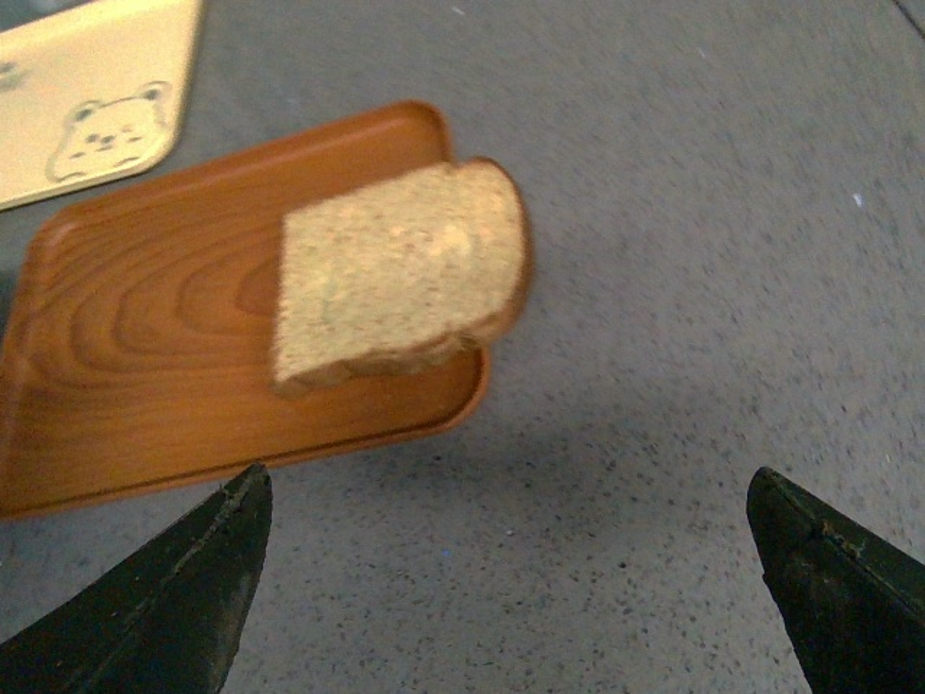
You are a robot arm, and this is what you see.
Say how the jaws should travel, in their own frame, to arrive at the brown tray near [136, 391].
20.3 centimetres left, 11.9 centimetres down and 20.6 centimetres forward
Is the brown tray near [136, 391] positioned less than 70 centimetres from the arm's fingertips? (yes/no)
yes
